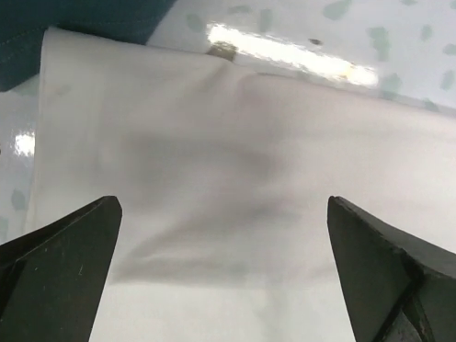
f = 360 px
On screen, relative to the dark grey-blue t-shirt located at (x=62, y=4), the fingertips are lower.
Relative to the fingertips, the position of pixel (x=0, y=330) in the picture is lower.
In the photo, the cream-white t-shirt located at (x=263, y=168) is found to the right of the gripper.
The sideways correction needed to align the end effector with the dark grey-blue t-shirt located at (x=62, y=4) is 3 in left.
